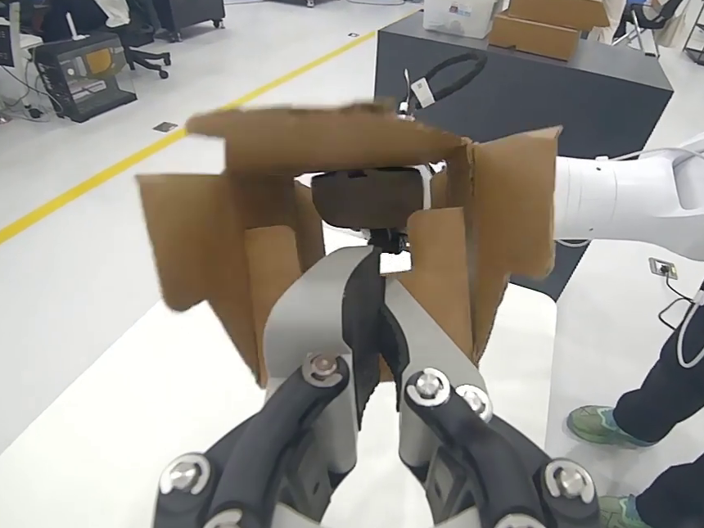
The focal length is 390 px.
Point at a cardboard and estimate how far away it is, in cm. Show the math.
Pixel: (532, 37)
Endpoints: (492, 27), (575, 47)
Span in the image = √((575 - 492)² + (47 - 27)²) = 85 px
Actual span ≈ 21.2 cm
Distance from the camera = focal length · actual span / span in the image = 390 · 21.2 / 85 = 97.3 cm
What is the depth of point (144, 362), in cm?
53.3
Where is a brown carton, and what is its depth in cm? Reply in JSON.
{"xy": [547, 1], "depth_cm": 90.6}
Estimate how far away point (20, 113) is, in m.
2.47
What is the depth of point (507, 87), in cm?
98.4
